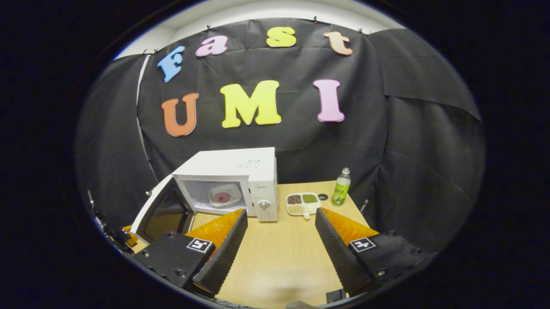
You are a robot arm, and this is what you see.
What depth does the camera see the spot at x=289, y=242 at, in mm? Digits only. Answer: 411
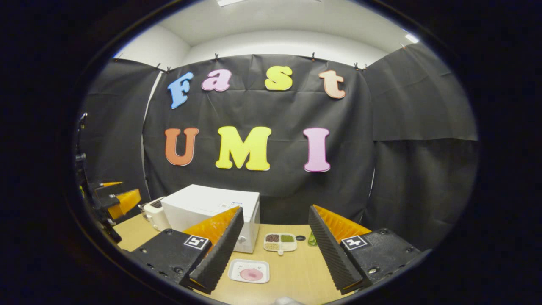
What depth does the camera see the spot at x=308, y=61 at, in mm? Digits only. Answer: 825
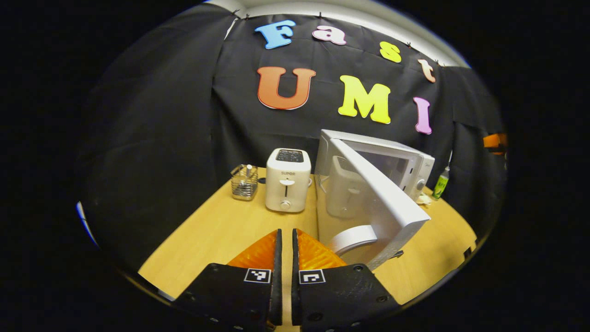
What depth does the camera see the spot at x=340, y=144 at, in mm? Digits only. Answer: 291
